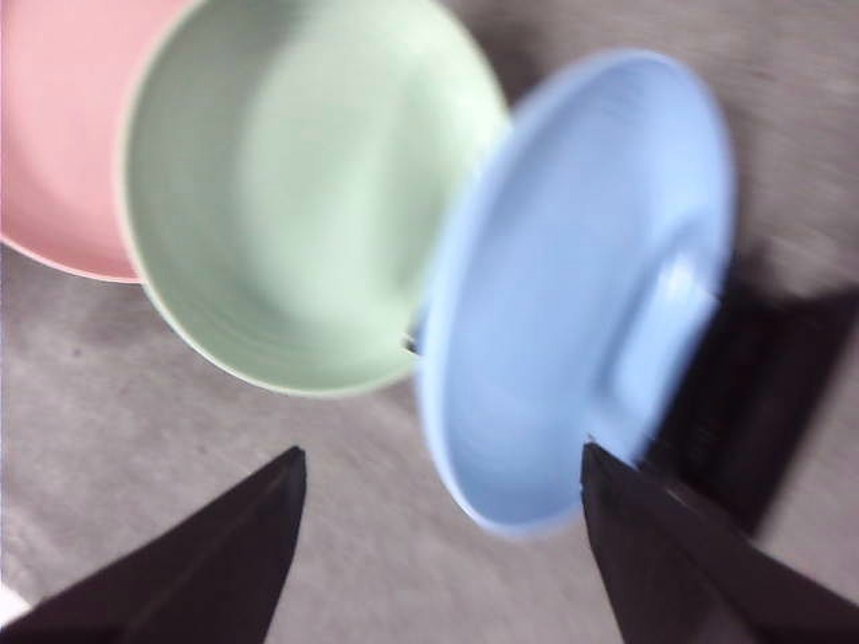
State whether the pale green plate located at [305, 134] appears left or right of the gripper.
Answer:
left
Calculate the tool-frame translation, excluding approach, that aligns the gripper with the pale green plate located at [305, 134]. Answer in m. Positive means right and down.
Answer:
(-0.065, -0.050)
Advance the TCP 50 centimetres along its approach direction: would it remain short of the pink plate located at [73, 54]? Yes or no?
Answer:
no
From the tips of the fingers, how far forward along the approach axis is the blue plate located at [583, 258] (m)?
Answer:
0.163
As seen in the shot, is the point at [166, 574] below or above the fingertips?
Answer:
below
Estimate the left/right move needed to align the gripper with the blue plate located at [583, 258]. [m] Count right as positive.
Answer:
+0.065
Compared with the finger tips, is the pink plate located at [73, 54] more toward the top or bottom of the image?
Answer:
top
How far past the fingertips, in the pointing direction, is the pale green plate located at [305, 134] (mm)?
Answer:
200
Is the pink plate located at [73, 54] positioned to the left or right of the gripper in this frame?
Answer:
left
